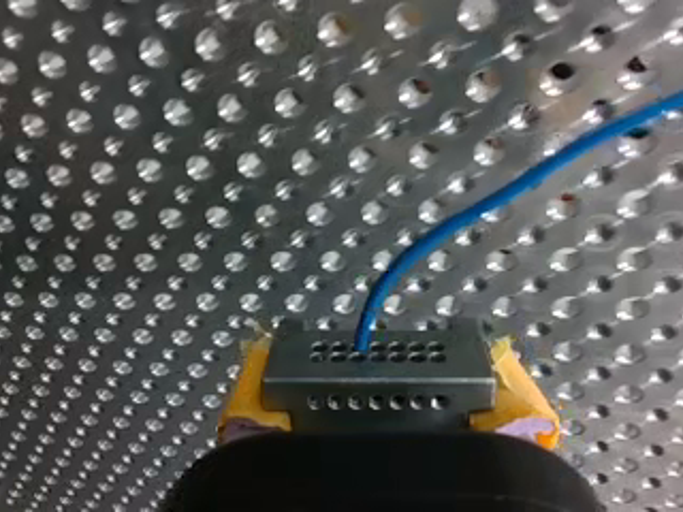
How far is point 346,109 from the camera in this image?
0.199m

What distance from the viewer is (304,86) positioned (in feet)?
0.652

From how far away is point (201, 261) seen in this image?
0.833 ft

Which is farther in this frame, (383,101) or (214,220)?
(214,220)

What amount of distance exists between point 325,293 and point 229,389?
83 millimetres

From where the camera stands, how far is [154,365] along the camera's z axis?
30.2cm

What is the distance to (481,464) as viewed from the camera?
0.078m

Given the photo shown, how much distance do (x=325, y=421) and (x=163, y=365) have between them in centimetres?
20.9

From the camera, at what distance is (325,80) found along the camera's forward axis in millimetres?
196

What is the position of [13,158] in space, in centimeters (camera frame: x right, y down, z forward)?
(-12.4, -3.7, 25.0)

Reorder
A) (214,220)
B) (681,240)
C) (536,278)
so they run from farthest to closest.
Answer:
1. (214,220)
2. (536,278)
3. (681,240)

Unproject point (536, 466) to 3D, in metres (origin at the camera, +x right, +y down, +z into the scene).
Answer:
(0.024, 0.026, 0.079)

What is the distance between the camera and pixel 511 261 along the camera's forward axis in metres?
0.214

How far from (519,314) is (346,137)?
8.7 cm

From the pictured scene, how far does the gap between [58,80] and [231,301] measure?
10.1cm

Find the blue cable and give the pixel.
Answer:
[551, 161]

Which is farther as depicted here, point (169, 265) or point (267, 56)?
point (169, 265)

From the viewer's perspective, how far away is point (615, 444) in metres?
0.248
